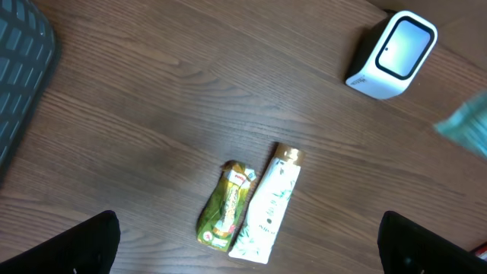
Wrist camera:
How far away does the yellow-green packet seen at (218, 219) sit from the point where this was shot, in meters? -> Estimated at 0.378 m.
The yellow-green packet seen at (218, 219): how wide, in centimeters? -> I'd say 5.4 cm.
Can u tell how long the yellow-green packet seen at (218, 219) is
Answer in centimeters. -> 13.7 cm, roughly.
